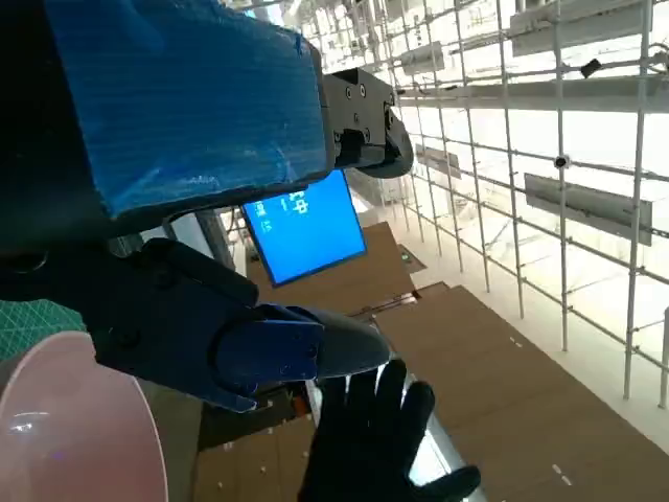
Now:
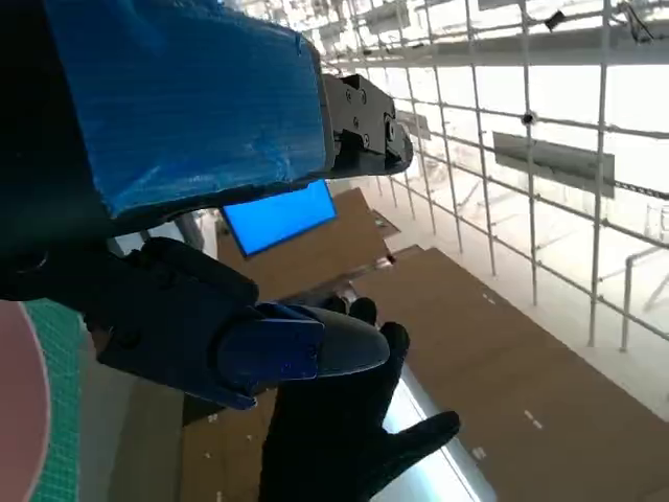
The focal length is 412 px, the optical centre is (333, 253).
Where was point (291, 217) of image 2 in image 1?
[321, 249]
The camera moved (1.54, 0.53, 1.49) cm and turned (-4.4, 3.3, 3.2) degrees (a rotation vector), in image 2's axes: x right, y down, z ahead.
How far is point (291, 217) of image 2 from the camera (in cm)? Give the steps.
Match in image 1: (321, 249)
Lens distortion: small
Without the rotation = (321, 249) rotated by (4.4, -3.3, -3.2) degrees = (296, 219)
Shift in x = 296 - 291 = 5 px, too small to triangulate
Depth ≈ 132.4 cm
